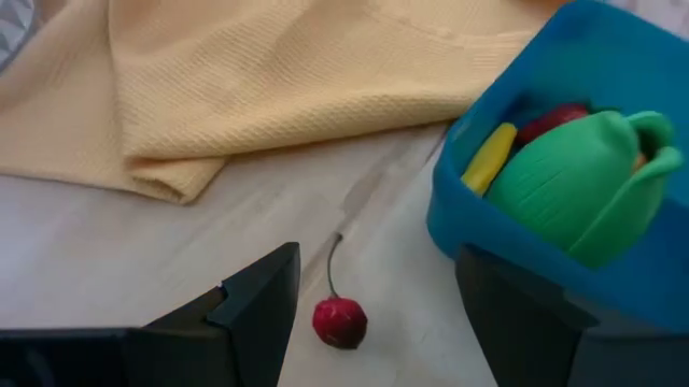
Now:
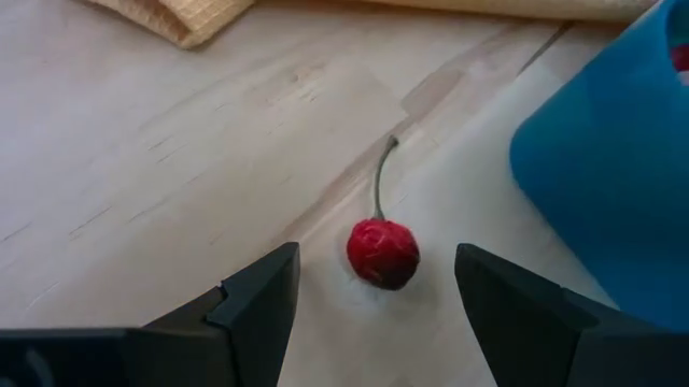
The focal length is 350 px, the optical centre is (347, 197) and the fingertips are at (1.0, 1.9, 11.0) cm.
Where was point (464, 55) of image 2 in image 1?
[380, 162]
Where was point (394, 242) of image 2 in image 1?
[343, 314]
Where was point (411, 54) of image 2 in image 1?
[342, 170]
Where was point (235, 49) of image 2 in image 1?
[217, 198]
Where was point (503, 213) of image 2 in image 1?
[434, 274]
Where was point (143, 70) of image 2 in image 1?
[156, 226]
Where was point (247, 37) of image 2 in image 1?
[224, 188]
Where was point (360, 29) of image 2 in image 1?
[302, 162]
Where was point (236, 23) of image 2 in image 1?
[215, 180]
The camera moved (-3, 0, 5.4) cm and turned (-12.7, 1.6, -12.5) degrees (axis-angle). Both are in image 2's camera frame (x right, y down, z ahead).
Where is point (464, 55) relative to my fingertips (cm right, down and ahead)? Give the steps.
Same point in image 1: (380, 162)
Lens distortion: small
Corrected for the turn = (380, 162) rotated by (12.7, -1.6, 12.5) degrees = (387, 89)
Parallax in x = 387 − 464 = -77 px
Pixels from centre = 387 − 347 = 40 px
Depth = (focal length × move right − pixels from centre × move ahead) / parallax = (350 × (-3) − 40 × 5.4) / (-77) = (-1050 − 216) / (-77) = -1266 / (-77) = 16.4 cm
Right of the camera = (x − centre x) × depth / focal length = (464 − 347) × 16.4 / 350 = 5.5 cm
Down from the camera = (y − centre y) × depth / focal length = (55 − 197) × 16.4 / 350 = -6.7 cm
Offset = (right, down, depth) − fingertips = (5.5, -6.7, 16.4) − (1.0, 1.9, 11.0) = (4.5, -8.6, 5.4) cm
Between the fingers? no
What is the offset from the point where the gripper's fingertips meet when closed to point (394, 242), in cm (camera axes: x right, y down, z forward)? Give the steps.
Same point in image 1: (343, 314)
Lens distortion: small
Corrected for the turn = (343, 314) rotated by (12.7, -1.6, 12.5) degrees = (318, 229)
Parallax in x = 318 − 394 = -76 px
Pixels from centre = 318 − 347 = -29 px
Depth = (focal length × move right − pixels from centre × move ahead) / parallax = (350 × (-3) − (-29) × 5.4) / (-76) = (-1050 − (-156.6)) / (-76) = -893.4 / (-76) = 11.8 cm
Right of the camera = (x − centre x) × depth / focal length = (394 − 347) × 11.8 / 350 = 1.6 cm
Down from the camera = (y − centre y) × depth / focal length = (242 − 197) × 11.8 / 350 = 1.5 cm
Offset = (right, down, depth) − fingertips = (1.6, 1.5, 11.8) − (1.0, 1.9, 11.0) = (0.6, -0.4, 0.8) cm
Between the fingers? maybe
